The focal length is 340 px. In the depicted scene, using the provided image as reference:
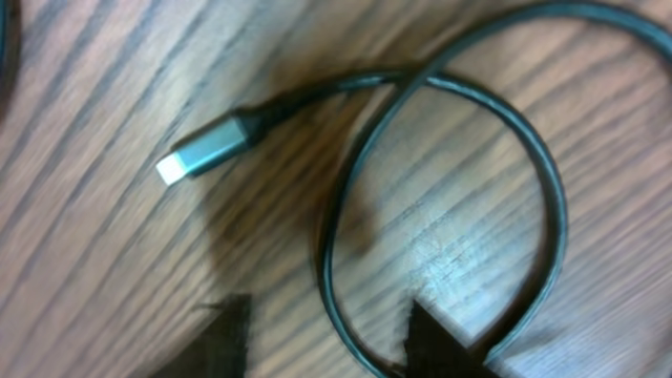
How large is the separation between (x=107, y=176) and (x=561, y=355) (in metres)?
0.177

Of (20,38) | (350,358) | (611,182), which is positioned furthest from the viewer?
(350,358)

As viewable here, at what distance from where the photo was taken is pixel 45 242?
0.108 m

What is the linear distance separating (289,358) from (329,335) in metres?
0.019

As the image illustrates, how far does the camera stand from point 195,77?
0.093 m

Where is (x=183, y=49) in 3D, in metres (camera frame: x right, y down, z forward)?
(-0.040, -0.037, 0.090)

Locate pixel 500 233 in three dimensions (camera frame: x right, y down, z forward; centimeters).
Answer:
(5.6, 1.6, 11.4)

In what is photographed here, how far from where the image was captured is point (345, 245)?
0.371ft

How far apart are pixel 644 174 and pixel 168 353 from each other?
175 mm

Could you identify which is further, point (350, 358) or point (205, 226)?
point (350, 358)

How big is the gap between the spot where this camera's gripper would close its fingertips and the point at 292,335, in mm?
39

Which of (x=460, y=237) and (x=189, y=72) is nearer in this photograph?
(x=189, y=72)

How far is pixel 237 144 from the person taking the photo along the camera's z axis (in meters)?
0.098

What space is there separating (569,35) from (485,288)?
8.4 centimetres

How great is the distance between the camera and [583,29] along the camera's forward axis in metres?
0.093

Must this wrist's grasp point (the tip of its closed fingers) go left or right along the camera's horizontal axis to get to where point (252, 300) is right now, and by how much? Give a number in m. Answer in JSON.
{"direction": "left", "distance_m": 0.028}

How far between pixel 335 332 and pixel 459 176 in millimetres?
71

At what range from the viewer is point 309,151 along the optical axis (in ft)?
0.332

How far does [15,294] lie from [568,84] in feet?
0.617

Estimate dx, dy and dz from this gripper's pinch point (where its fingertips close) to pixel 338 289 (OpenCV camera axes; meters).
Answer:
(0.002, 0.001, 0.024)

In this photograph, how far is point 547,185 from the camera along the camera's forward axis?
10.9 centimetres

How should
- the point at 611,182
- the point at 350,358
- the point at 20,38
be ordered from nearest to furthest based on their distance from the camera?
1. the point at 20,38
2. the point at 611,182
3. the point at 350,358

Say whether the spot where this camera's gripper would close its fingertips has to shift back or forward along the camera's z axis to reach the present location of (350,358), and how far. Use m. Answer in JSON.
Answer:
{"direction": "forward", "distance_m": 0.035}

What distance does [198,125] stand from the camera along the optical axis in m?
0.097

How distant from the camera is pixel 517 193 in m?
0.110

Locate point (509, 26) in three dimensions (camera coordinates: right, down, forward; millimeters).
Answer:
(48, -44, 92)
